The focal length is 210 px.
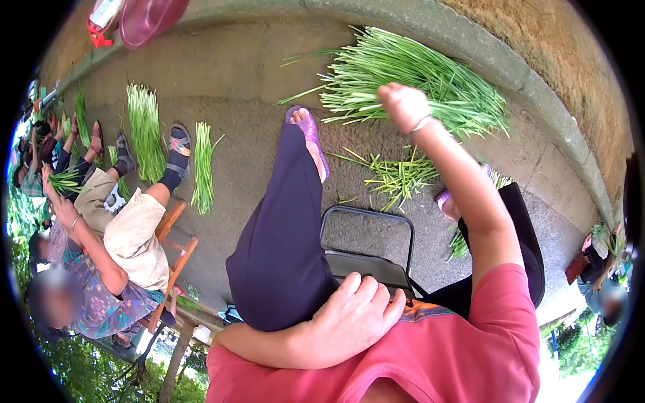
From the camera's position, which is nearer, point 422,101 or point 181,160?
point 422,101

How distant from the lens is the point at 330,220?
729mm

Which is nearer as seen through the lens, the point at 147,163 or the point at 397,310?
the point at 397,310

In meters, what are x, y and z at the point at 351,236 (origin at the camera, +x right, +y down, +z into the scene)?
(0.101, 0.123, 0.765)

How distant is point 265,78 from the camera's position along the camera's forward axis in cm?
46.3

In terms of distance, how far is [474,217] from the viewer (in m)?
0.240

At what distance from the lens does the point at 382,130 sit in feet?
1.717

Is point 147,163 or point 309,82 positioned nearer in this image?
point 309,82

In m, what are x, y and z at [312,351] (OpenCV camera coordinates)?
(-0.012, 0.150, 0.171)

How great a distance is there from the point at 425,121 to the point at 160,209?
72.4cm

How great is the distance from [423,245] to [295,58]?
78.0 centimetres

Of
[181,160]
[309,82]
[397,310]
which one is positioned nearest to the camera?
[397,310]

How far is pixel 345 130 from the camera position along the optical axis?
1.764ft

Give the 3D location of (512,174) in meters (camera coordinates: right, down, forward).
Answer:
(0.667, -0.105, 0.496)

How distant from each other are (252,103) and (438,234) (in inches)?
30.93

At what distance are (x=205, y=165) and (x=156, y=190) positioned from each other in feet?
0.683

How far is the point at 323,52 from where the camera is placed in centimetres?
41.1

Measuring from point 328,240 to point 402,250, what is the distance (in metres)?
0.303

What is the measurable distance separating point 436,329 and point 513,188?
0.363 m

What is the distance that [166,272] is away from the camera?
1.927 feet

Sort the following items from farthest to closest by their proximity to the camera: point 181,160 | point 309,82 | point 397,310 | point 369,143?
point 181,160, point 369,143, point 309,82, point 397,310

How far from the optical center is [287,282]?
20.2cm

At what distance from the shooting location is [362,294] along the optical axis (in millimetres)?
207
